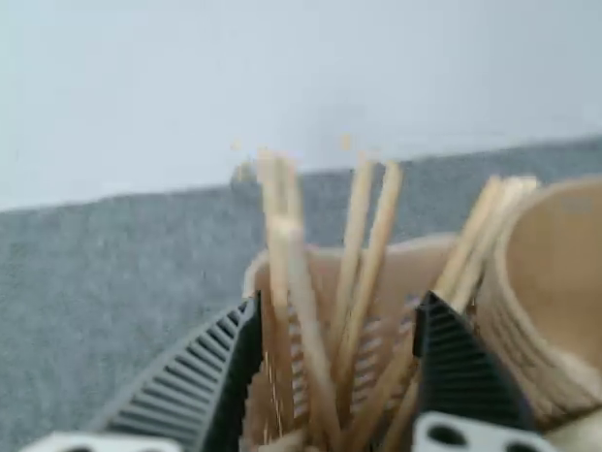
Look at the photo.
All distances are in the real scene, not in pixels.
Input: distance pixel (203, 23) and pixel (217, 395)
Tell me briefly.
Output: About 0.330 metres, straight-line.
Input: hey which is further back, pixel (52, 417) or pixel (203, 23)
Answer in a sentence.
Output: I think pixel (203, 23).
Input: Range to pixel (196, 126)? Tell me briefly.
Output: Somewhere near 0.414 metres.
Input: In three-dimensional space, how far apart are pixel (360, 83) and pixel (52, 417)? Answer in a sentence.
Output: I'd say 0.357 metres.
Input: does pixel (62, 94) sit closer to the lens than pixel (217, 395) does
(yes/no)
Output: No.
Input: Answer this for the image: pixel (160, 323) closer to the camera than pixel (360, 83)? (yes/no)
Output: Yes.
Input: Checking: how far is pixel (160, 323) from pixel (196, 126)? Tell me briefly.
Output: Looks like 0.188 metres.
